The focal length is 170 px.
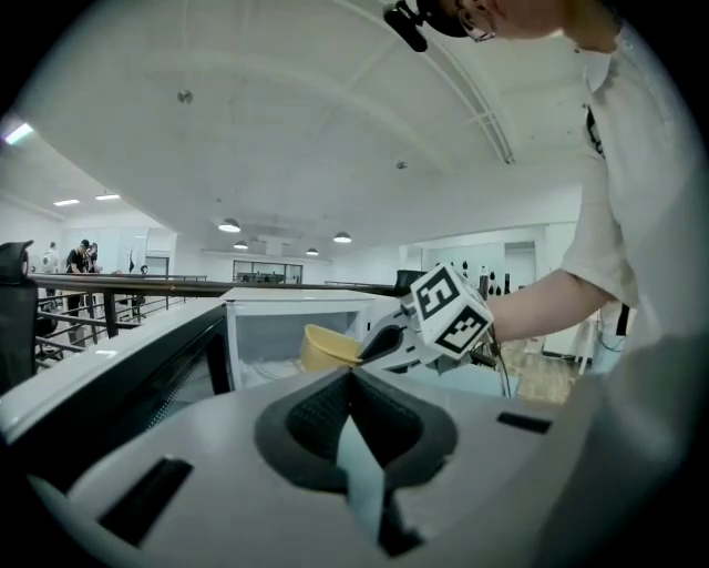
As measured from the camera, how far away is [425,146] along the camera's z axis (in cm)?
242.7

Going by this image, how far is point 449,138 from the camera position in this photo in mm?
2122

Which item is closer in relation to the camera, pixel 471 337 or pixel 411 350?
pixel 471 337

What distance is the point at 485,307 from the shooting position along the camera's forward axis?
161mm

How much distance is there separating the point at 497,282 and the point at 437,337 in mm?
5101

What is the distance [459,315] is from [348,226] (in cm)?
557.6

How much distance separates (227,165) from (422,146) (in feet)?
12.316

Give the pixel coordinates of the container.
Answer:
(328, 350)

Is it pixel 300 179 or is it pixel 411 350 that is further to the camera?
pixel 300 179

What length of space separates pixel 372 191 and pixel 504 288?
4339 millimetres

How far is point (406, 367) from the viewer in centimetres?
20.2

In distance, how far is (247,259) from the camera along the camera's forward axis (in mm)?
5749

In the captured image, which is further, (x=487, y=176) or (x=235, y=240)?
(x=235, y=240)

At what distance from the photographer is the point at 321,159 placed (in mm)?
2878

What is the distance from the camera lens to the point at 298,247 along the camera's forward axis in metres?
6.239

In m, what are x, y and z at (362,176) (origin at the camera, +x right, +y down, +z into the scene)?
(0.200, -2.419, 3.421)

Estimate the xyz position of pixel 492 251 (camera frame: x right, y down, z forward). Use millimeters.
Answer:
(3701, -857, 3684)

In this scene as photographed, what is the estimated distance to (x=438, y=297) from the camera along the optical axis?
0.583 feet
